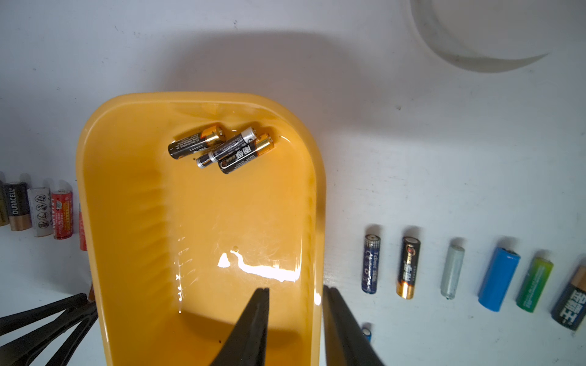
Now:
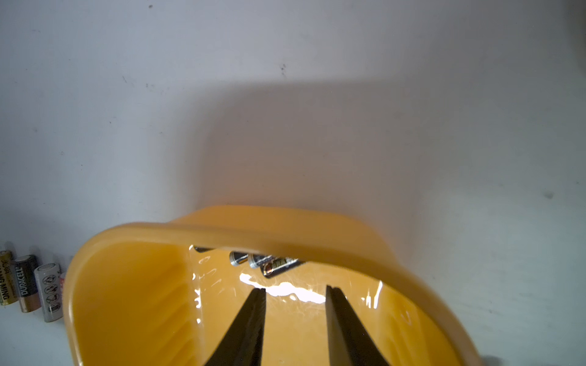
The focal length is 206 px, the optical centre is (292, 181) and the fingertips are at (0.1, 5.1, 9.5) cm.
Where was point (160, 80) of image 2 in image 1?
[143, 28]
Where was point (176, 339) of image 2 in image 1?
[151, 230]
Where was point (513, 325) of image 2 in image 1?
[386, 199]
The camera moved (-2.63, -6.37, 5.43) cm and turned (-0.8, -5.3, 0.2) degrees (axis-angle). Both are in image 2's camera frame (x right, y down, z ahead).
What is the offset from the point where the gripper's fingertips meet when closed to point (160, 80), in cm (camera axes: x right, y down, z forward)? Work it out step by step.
In image 1: (143, 28)
Lens distortion: small, but non-square pixels can throw off triangulation
Estimated depth ~ 13.0 cm
Right of the camera ~ -8.4 cm
Down from the camera ~ -6.0 cm
From the fingertips = (right, down, depth) - fingertips = (-8.4, -6.0, 13.0) - (0.1, 5.1, 9.5) = (-8.5, -11.1, 3.5) cm
Between the fingers? no
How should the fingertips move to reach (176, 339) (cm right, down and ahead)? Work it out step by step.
In image 1: (151, 230)
Lens distortion: small
With the camera's turn undone = (151, 230) rotated by (0.8, 5.3, -0.2) degrees = (178, 225)
Shift in y = 225 - 339 = -114 px
Pixels from centre = 225 - 181 = 44 px
Depth = (focal length * move down - pixels from centre * move ahead) / shift = (206 * (-6.37) - 44 * 5.43) / (-114) = (-1312.22 - 238.92) / (-114) = -1551.14 / (-114) = 13.6 cm
Right of the camera ~ -7.7 cm
Down from the camera ~ 9.8 cm
From the fingertips = (right, down, depth) - fingertips = (-7.7, 9.8, 13.6) - (0.1, 5.1, 9.5) = (-7.8, 4.7, 4.1) cm
Between the fingers? no
